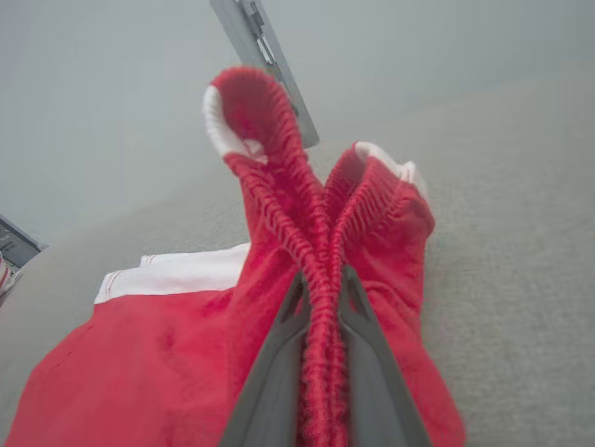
Prompt: How far from the camera would you say point <181, 89> is, in inches? Just the number.
Response: 25.5

Prompt: Is the camera more than 50 in away from point <377, 39>?
Response: No.

Prompt: Point <530, 376> or point <163, 359>, farther from camera?
Response: point <163, 359>

Prompt: need distance point <441, 304> to point <530, 376>
In inches, please. Just the number.
Response: 1.8

Prompt: Say whether point <555, 217> is located less than 4 in from the camera that shot this.
Response: No.

